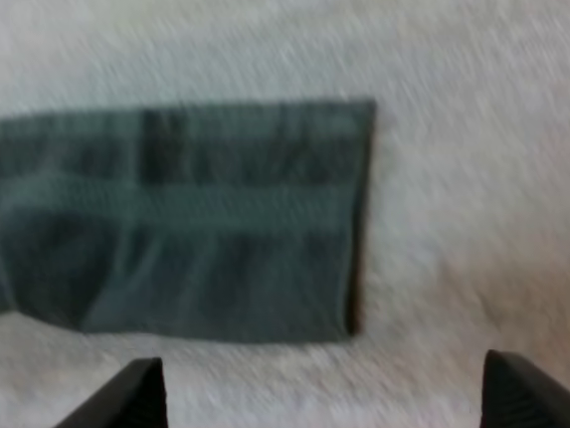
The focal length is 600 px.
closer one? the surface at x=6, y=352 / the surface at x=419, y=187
The surface at x=419, y=187
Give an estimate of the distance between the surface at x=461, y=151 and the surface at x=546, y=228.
Approximately 4.5 cm
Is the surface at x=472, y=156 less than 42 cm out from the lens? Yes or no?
Yes
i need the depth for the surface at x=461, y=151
Approximately 25.0 cm
